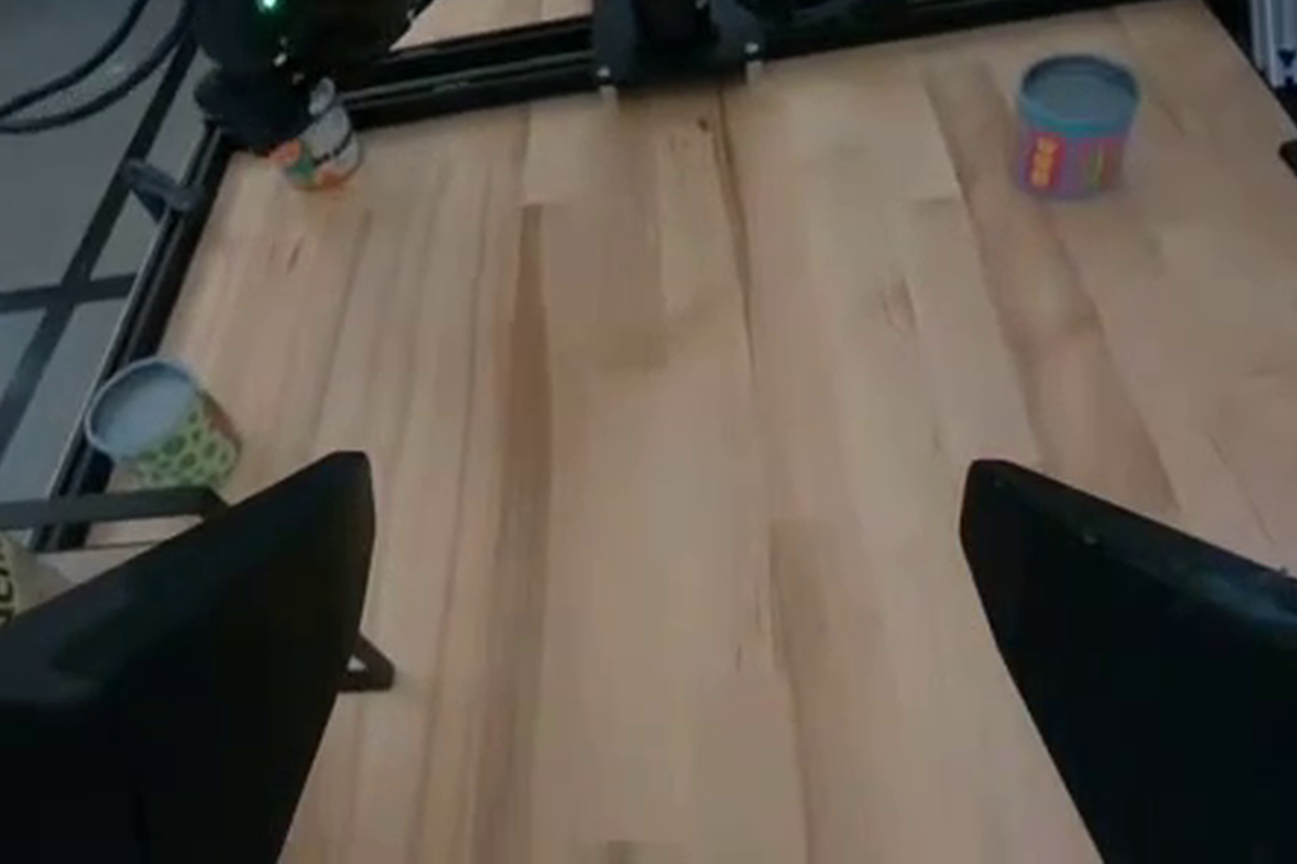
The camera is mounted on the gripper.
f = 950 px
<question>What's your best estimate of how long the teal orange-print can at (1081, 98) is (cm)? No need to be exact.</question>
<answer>8 cm.</answer>
